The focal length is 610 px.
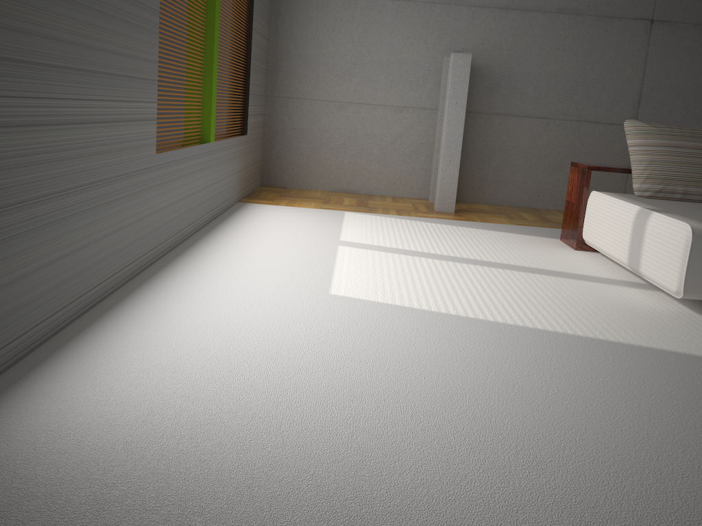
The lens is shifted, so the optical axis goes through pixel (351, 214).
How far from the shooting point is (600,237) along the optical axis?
15.3 feet

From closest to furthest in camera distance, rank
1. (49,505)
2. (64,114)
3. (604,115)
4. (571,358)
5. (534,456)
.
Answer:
(49,505), (534,456), (64,114), (571,358), (604,115)

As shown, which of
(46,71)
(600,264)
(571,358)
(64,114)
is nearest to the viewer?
(46,71)

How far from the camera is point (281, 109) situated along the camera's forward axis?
731 centimetres

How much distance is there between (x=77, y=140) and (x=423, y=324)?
70.3 inches

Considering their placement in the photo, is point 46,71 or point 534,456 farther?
point 46,71

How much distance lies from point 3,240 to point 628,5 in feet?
23.2

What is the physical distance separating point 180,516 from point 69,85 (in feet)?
5.69

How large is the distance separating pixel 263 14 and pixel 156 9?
3475 mm

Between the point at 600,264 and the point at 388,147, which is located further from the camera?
the point at 388,147

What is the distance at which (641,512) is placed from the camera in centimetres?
165

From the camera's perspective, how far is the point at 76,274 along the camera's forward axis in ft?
8.67

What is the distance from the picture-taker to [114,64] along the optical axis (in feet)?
9.38

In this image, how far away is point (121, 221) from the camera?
10.2ft

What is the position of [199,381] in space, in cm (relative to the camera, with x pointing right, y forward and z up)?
(-55, 220, -61)

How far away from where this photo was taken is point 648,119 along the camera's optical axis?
7235 millimetres

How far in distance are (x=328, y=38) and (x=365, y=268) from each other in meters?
4.03

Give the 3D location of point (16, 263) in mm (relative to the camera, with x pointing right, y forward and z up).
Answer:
(-1194, 2161, -174)

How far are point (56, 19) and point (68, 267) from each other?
100 cm

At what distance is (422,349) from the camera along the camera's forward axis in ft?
8.74

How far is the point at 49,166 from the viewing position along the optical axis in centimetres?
233

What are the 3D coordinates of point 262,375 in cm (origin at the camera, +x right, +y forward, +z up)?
(-33, 228, -61)
